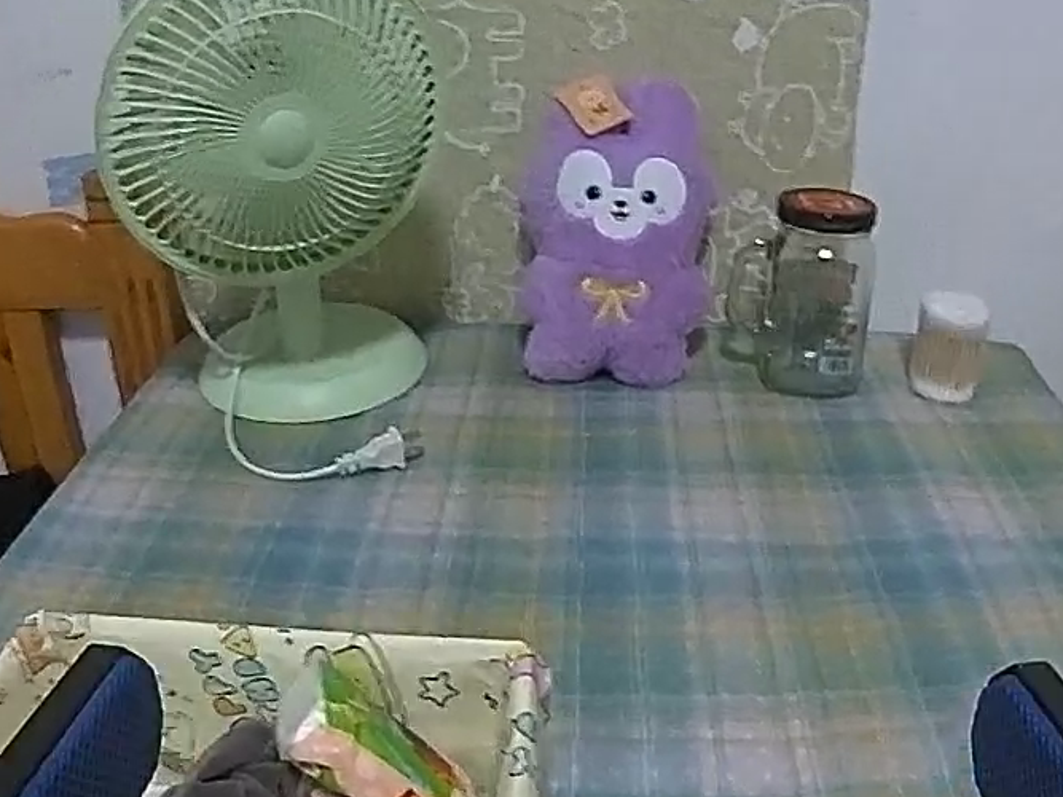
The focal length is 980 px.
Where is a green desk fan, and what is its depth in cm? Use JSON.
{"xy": [271, 91], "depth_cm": 53.3}
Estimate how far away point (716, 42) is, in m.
0.71
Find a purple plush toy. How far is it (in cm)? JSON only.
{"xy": [615, 214], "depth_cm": 68.2}
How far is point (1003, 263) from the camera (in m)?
0.78
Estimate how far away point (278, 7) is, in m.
0.52
